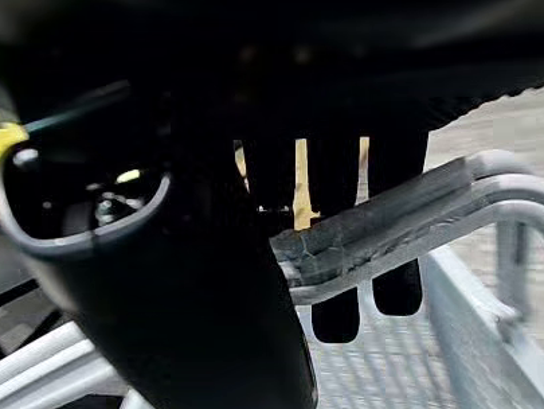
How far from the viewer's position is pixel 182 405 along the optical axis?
63mm

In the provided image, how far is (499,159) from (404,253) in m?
0.037

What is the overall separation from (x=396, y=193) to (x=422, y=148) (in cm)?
1.3

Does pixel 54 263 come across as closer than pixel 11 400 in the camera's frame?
Yes

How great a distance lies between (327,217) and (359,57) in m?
0.056

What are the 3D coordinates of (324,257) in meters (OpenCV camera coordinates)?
(0.013, 0.013, 0.100)

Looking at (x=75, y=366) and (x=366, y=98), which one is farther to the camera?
(x=75, y=366)

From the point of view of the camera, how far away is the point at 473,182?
107 millimetres

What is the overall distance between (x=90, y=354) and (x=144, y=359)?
0.232 feet

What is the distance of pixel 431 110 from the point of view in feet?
0.228

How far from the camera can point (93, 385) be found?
0.121 meters

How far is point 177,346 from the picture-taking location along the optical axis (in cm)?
5.8

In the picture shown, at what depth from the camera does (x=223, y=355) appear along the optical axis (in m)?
0.060

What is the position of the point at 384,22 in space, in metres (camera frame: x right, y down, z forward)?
(0.014, -0.021, 0.051)

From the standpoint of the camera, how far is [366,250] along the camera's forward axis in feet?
0.332

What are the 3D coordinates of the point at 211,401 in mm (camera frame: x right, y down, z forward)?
(-10, 32, 63)

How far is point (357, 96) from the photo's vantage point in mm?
62

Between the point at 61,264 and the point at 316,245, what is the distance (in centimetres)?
6.1

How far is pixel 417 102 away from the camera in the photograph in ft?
0.215

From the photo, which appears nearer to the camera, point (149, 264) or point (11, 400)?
point (149, 264)
